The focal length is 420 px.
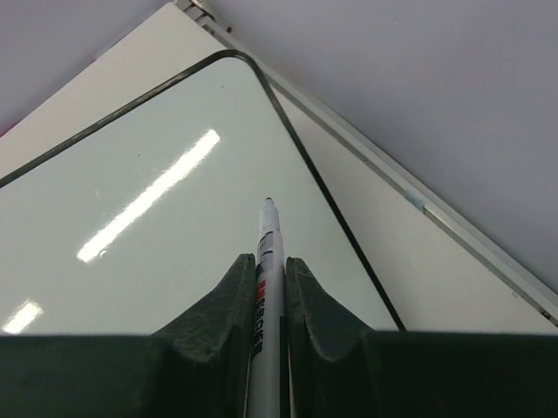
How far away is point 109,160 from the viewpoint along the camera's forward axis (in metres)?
0.33

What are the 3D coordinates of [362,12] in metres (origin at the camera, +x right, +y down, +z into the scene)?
(0.073, -0.172, 0.365)

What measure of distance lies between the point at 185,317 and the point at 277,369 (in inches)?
1.01

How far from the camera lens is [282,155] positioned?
335 millimetres

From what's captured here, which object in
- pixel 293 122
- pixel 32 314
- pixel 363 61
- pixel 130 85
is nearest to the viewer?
pixel 32 314

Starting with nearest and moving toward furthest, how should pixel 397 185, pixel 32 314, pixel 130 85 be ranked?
pixel 32 314
pixel 397 185
pixel 130 85

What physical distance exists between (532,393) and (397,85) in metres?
0.41

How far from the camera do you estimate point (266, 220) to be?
0.15 metres

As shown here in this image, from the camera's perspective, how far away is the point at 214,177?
332mm

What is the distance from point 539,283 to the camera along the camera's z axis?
1.359ft

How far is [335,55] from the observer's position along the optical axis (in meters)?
0.45

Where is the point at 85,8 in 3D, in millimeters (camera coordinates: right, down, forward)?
(-254, -264, 541)

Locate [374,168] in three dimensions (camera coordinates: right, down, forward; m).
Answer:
(0.107, -0.046, 0.470)

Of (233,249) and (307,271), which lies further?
(233,249)

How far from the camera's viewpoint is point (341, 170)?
1.537 ft

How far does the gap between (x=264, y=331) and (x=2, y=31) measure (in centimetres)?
56.3

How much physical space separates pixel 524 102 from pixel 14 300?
0.42 m

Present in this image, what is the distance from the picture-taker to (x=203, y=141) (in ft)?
1.08

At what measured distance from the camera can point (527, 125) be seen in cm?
30.7

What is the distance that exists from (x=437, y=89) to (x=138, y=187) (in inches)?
10.45

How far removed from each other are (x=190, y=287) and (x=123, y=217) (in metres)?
0.08

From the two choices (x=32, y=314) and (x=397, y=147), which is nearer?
(x=32, y=314)
